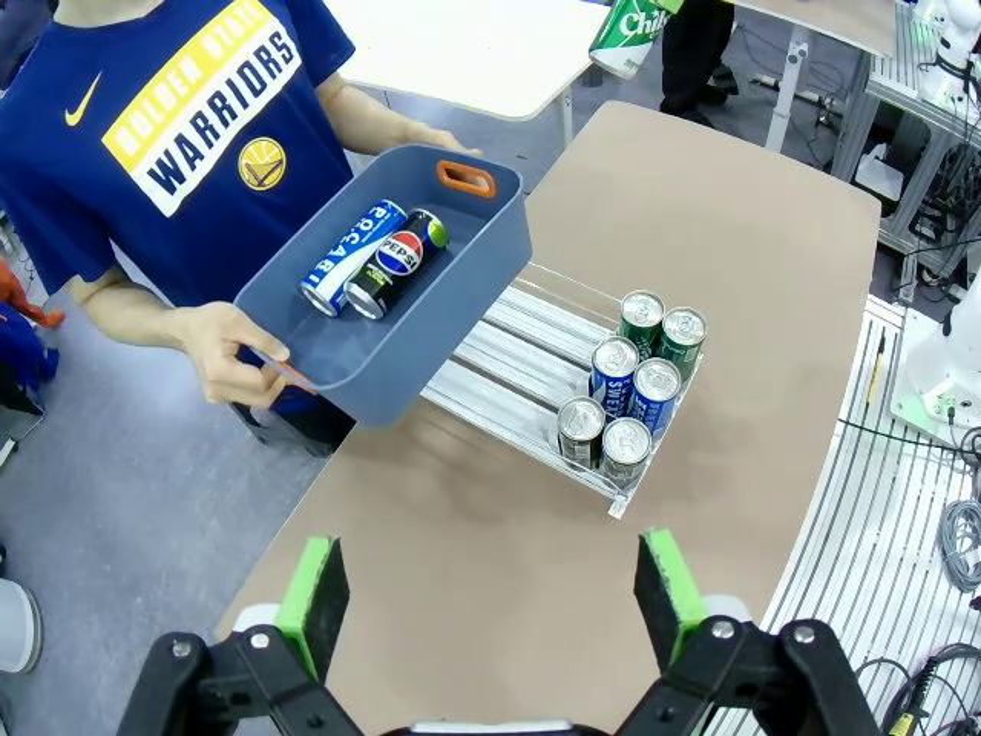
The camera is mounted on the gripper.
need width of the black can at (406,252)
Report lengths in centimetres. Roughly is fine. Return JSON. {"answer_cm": 5}
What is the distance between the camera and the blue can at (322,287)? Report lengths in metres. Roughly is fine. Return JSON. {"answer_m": 0.56}
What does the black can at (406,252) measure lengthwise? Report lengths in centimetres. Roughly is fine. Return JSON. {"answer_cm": 13}
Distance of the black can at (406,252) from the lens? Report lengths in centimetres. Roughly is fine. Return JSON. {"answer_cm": 56}
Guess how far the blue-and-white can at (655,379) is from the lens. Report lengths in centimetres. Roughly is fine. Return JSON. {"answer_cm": 58}
